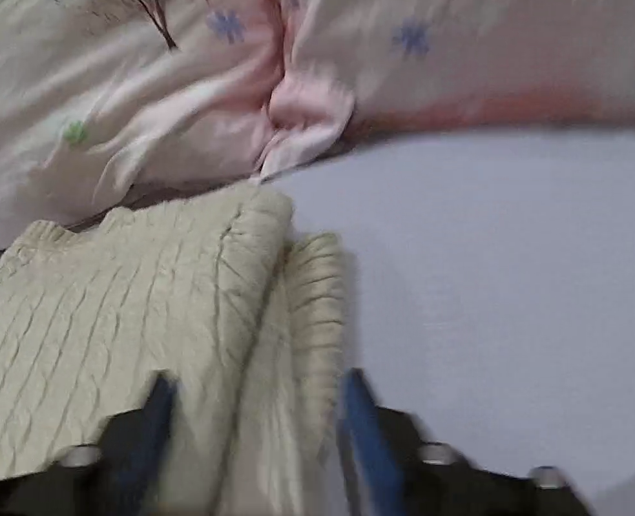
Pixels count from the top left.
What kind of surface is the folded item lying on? It is lying on a smooth, pale fabric surface that looks like a bed sheet.
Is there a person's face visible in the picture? No, there isn't one.
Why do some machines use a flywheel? A flywheel stores rotational energy and helps keep the machine's speed steady.
What's the length of the vector from the point at column 310, row 272 to the pink quilt near column 196, row 23? 19.8cm
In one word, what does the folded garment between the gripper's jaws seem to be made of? Yarn
